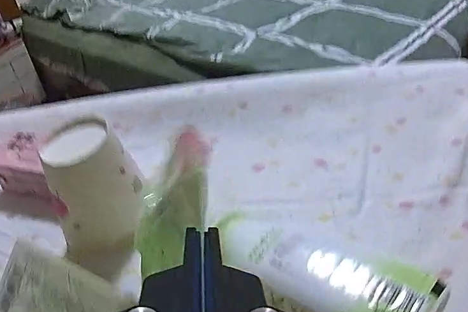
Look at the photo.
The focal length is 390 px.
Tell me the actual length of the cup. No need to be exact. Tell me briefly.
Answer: Along its longest axis, the cup measures 4 inches.
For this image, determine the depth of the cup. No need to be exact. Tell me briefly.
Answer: The camera is separated from the cup by 10 inches.
